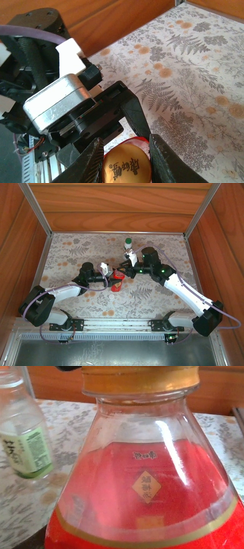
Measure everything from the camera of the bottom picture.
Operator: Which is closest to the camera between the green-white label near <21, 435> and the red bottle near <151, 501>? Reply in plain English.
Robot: The red bottle is nearer the lens.
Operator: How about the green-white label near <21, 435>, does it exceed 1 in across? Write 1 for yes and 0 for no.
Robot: 1
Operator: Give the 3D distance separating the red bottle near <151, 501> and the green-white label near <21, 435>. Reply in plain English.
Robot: Around 12.0 in.
